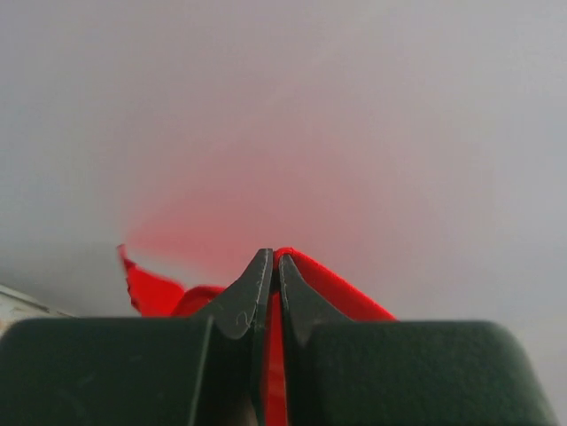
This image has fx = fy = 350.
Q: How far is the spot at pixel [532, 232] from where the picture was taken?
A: Somewhere near 58.8 centimetres.
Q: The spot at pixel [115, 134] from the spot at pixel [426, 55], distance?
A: About 37.1 centimetres.
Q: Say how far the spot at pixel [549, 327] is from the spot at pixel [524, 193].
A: That's roughly 47.4 centimetres.
